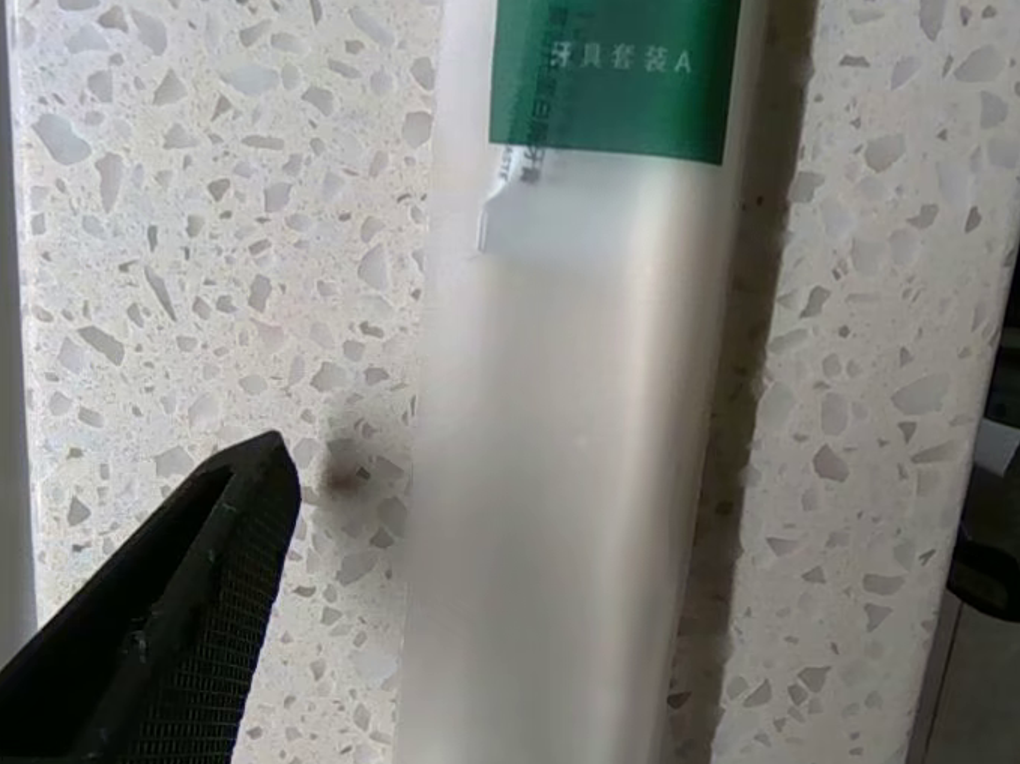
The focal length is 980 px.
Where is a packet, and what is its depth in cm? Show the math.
Position in the image: (558, 571)
Edges: (412, 475), (695, 502)
Size in pixels = sqrt((695 - 412)^2 + (502 - 475)^2) = 284 px
True size ≈ 3.6 cm
Distance = focal length * true size / size in pixels = 980 * 3.6 / 284 = 12.4 cm
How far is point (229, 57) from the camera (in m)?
0.119
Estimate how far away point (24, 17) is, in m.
0.118
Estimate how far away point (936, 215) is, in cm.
11.8
